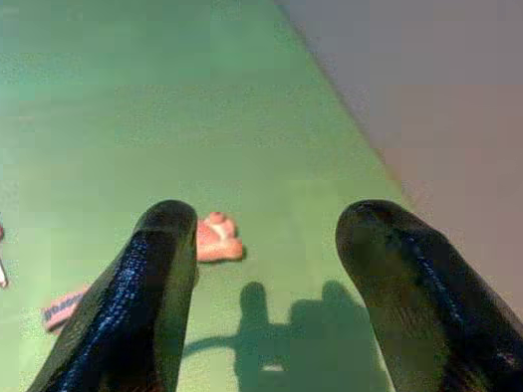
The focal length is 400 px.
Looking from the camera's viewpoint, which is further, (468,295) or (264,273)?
(264,273)

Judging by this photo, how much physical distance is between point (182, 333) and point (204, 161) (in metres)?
0.228

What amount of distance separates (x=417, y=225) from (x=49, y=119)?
31.4 centimetres

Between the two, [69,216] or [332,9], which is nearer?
[69,216]

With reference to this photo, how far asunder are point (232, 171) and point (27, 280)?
150mm

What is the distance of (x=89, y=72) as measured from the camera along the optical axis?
1.159ft

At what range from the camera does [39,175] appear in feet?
0.909

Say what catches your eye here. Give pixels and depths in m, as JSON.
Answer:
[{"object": "tagged key", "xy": [62, 308], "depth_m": 0.218}]

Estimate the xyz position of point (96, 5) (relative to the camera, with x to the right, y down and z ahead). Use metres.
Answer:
(-0.181, -0.208, 0.425)

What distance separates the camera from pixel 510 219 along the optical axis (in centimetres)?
20.7

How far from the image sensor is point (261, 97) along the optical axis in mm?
348

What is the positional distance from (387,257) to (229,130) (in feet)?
0.832

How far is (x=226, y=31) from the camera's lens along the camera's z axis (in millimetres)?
407

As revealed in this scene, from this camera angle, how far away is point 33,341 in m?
0.210

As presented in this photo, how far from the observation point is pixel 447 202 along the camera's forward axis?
0.818ft

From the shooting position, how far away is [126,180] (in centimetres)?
28.2

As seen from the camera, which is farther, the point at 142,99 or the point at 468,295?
the point at 142,99

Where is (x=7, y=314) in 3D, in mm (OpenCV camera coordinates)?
(-142, 67, 217)
